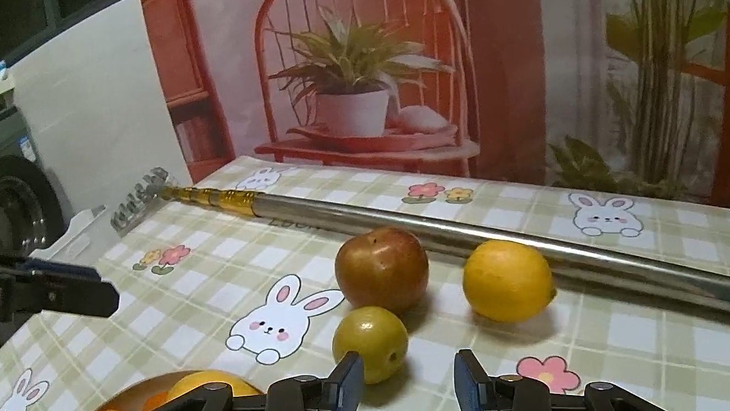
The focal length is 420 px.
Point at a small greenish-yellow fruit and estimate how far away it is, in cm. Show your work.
Pixel: (369, 338)
Endpoints: (341, 320), (402, 366)
Apparent size = √((402 - 341)² + (366 - 320)²) = 76 px
Real size ≈ 4.6 cm
Distance from the camera = focal length × real size / apparent size = 420 × 4.6 / 76 = 25.4 cm
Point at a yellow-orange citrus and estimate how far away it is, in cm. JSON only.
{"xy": [508, 279], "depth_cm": 25.6}
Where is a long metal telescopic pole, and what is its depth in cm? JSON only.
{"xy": [593, 253], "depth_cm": 28.7}
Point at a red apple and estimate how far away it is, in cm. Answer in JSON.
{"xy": [381, 269], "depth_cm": 27.4}
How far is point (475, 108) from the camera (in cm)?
61.8
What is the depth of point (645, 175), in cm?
56.1
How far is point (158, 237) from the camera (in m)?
0.471
